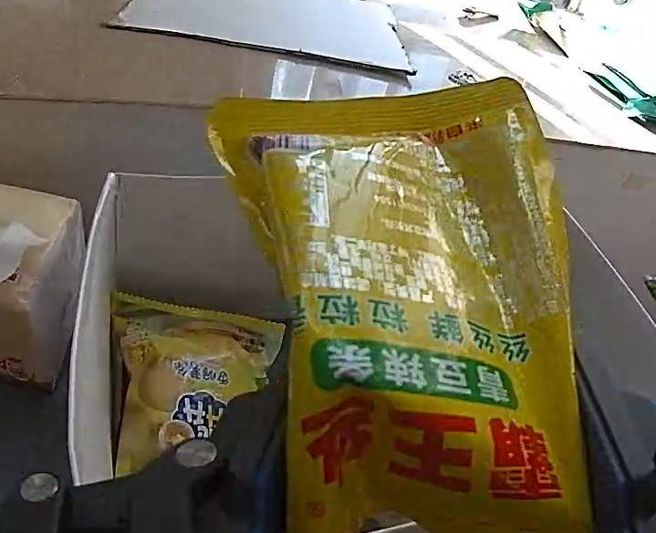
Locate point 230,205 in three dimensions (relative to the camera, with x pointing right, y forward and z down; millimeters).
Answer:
(-56, 316, -33)

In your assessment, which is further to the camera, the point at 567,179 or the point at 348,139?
the point at 567,179

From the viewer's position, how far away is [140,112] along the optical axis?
0.353 m

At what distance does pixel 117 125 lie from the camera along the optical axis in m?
0.353

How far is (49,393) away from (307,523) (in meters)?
0.287

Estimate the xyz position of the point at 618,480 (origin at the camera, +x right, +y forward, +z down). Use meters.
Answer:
(0.041, 0.071, 0.033)

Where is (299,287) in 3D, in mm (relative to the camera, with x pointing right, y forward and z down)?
(-5, 94, 4)

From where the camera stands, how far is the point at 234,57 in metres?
0.430

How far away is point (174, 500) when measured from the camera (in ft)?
0.242

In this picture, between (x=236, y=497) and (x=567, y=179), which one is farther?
(x=567, y=179)

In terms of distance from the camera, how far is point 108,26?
429 mm

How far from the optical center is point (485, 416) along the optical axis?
84 mm

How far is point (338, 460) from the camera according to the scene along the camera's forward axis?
8.3 cm

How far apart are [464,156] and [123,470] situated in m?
0.235

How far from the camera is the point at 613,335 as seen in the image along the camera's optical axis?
30.5cm

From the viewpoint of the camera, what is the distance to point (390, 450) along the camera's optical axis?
0.084 m

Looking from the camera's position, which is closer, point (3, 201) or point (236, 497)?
point (236, 497)

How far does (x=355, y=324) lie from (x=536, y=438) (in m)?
0.035

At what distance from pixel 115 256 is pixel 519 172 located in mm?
260

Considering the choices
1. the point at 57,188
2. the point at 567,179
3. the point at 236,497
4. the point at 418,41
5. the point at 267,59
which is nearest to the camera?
the point at 236,497

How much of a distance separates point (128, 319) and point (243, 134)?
0.214 metres

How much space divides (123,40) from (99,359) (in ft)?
0.925

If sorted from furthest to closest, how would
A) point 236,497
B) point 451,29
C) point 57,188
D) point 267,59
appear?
1. point 451,29
2. point 267,59
3. point 57,188
4. point 236,497
